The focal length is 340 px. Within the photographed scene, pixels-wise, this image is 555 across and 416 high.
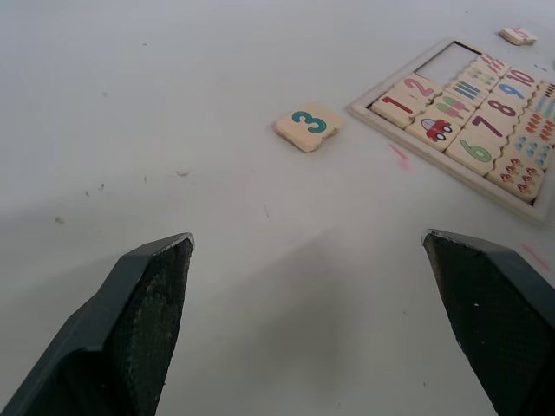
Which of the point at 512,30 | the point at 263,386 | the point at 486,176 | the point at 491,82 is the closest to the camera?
the point at 263,386

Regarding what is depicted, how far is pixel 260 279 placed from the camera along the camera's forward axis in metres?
0.131

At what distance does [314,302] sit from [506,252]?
0.071 metres

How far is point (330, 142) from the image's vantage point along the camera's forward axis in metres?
0.194

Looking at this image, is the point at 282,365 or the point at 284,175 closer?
the point at 282,365

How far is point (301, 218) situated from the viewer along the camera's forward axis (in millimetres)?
154

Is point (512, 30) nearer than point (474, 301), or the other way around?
point (474, 301)

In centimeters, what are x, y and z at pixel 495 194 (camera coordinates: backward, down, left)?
(-18.9, -0.7, -12.2)

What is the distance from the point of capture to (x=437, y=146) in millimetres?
204

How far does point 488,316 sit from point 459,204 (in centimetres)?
12.4

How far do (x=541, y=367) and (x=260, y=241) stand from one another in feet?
0.326

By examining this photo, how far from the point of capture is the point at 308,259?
14.1 cm

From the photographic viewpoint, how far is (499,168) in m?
0.201

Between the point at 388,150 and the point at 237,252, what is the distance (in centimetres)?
11.5

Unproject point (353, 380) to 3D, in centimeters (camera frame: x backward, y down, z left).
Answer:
(-11.3, 5.8, -2.5)

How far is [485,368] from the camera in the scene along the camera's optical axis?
0.073 meters

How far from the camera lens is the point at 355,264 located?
0.471 feet

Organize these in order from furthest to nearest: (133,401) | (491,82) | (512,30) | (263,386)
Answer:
(512,30) → (491,82) → (263,386) → (133,401)

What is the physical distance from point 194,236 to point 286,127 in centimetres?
8.5

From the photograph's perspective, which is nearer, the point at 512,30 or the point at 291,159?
the point at 291,159

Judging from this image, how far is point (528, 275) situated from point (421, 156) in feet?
0.474

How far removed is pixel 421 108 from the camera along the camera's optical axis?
0.226 meters

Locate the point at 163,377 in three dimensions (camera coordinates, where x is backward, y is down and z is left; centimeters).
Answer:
(-7.5, 3.8, 2.5)
